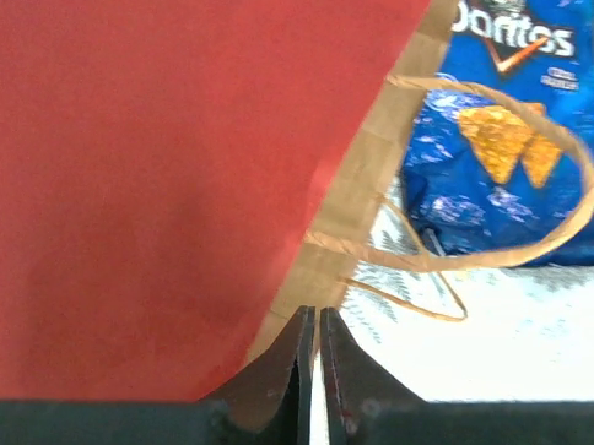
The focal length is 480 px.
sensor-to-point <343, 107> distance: 6.8 inches.
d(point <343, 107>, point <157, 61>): 2.7 inches.
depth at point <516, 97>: 14.6 inches.
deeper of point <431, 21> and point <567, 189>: Point <567, 189>.
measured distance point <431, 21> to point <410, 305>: 7.3 inches.
